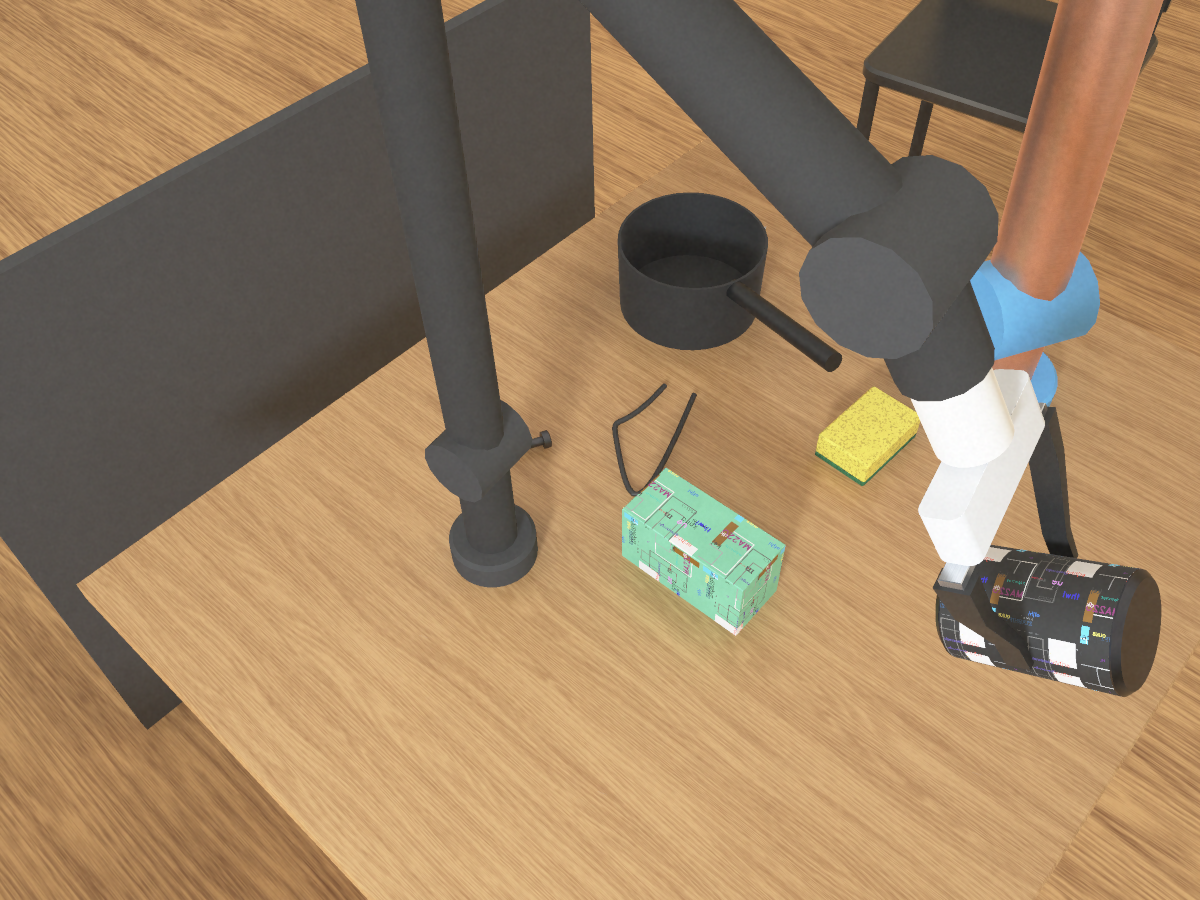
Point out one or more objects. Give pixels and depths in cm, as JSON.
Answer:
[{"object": "box", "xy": [701, 550], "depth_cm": 99.5}]

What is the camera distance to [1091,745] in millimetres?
954

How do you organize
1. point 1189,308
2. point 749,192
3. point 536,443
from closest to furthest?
point 536,443 < point 749,192 < point 1189,308

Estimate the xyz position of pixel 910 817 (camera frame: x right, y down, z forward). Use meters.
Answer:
(0.258, 0.306, 0.916)

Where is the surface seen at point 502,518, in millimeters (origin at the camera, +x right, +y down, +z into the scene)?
(-90, 63, 1014)

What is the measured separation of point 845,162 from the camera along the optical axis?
1.576ft

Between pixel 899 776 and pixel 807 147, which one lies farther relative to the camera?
pixel 899 776

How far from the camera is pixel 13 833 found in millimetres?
1611

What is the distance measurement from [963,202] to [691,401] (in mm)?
730

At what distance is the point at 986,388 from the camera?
0.533 meters

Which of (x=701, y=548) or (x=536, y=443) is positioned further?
(x=536, y=443)

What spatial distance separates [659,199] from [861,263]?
852mm

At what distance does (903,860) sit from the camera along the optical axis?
0.894 m

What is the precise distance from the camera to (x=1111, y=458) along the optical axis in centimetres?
115.6

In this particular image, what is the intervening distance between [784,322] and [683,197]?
0.830 feet

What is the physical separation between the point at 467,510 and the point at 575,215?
3.175ft

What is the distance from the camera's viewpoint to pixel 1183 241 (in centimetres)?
240.8

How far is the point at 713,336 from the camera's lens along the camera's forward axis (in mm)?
1254
